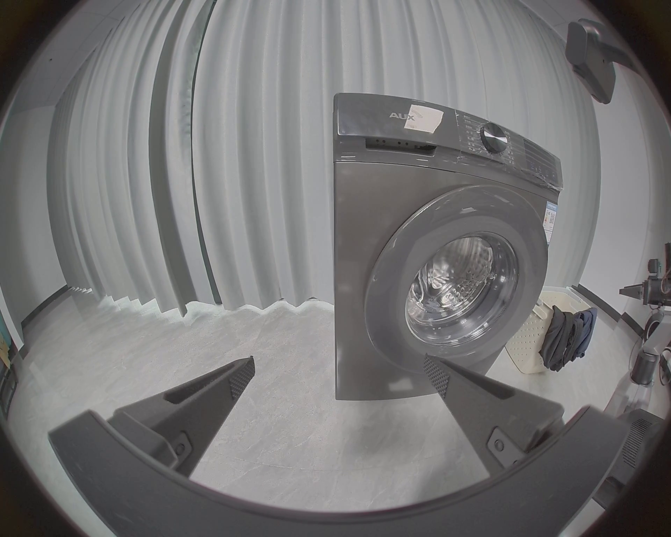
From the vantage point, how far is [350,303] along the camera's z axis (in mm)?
374

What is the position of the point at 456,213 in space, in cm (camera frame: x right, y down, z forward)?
(20.5, -9.1, 26.4)

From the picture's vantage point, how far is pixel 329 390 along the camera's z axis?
1.969ft

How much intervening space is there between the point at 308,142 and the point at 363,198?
63.4cm

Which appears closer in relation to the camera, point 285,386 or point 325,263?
point 285,386

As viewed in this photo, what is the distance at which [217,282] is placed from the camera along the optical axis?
0.94 meters

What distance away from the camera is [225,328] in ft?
2.89

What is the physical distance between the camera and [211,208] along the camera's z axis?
788 mm

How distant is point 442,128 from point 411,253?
22.5 cm

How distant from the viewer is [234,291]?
39.40 inches

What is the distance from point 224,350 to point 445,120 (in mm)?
1095

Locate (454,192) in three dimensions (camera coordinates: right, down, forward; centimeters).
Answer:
(19.2, -12.1, 24.6)

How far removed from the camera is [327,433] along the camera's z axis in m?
0.45

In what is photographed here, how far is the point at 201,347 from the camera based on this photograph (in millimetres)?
740

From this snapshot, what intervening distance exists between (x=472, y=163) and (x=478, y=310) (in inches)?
15.02

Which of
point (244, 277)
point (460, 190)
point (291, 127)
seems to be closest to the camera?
point (460, 190)

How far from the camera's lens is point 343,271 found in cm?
34.6

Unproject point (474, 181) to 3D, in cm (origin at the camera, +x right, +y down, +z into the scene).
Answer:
(25.5, -15.7, 26.1)

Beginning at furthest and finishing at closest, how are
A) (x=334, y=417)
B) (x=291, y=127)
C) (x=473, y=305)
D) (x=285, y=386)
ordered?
1. (x=291, y=127)
2. (x=285, y=386)
3. (x=334, y=417)
4. (x=473, y=305)

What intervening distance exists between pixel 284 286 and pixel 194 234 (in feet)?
1.91

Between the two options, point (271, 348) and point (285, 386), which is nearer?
point (285, 386)

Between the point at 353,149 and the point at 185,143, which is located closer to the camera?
the point at 353,149

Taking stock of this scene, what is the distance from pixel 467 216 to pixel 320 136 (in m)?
0.71
